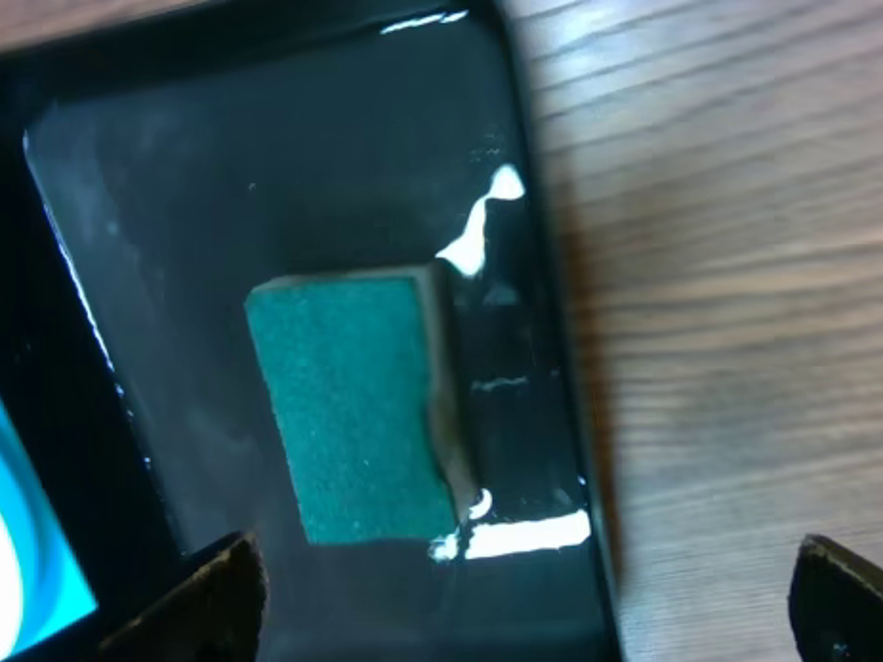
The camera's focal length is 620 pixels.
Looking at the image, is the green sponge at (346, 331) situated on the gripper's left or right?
Left for the green sponge at (346, 331).
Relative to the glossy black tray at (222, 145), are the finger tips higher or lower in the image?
In the image, the finger tips appear lower than the glossy black tray at (222, 145).
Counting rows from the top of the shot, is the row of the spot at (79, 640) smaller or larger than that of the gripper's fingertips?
The row number is larger for the spot at (79, 640).
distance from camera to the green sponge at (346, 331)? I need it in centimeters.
Maybe 19.0 cm.
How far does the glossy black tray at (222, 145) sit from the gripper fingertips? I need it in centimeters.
Approximately 17.8 cm.
